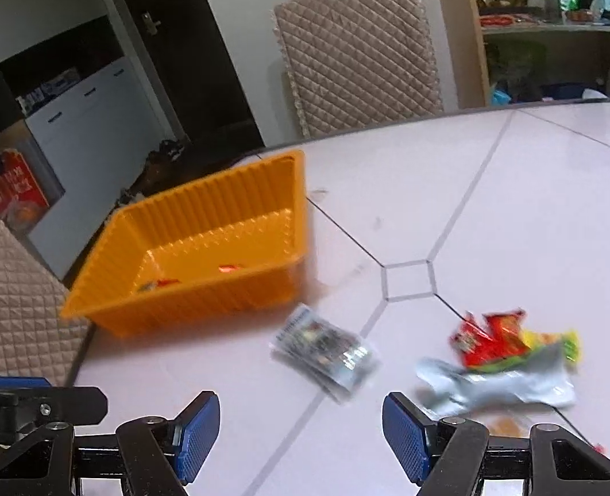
- depth of pixel column 68, row 30 (meters): 2.25
- depth of pixel column 218, row 117 (meters): 3.22
- pixel column 25, row 100 range from camera (meters): 2.00
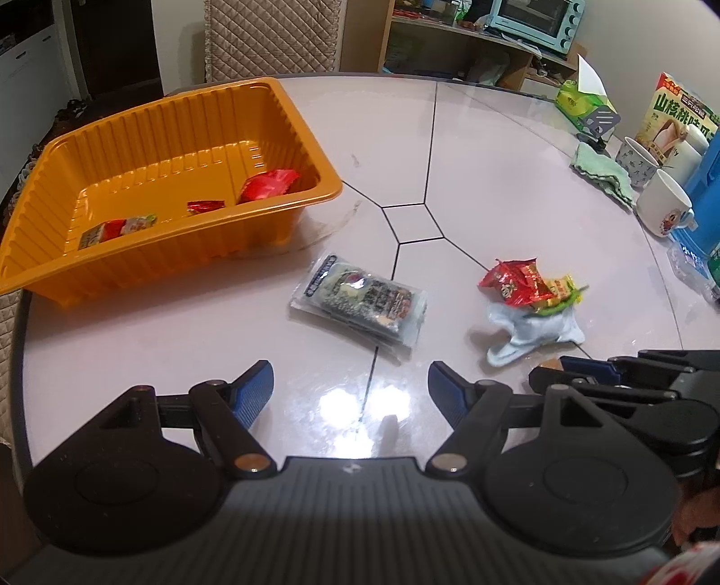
- depth of pixel column 198, row 137 (meters): 0.31
- depth of pixel column 320, row 99 (meters): 0.43
- pixel column 285, row 353 range from camera (meters): 0.21
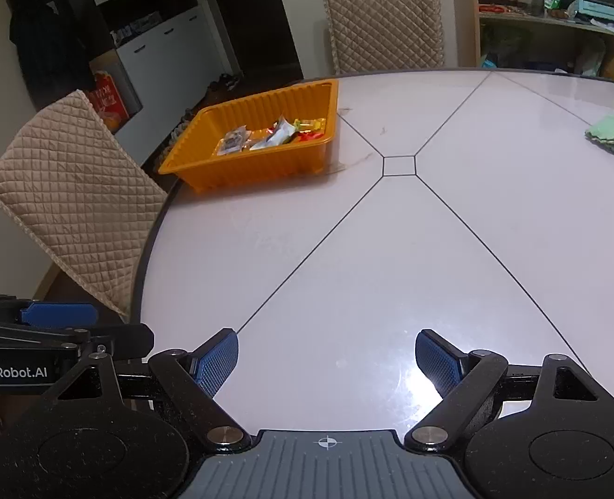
- depth of pixel column 78, row 53 (meters): 1.66
- depth of pixel column 267, row 121 (meters): 0.62
- pixel column 165, row 326 range from camera (meters): 0.39
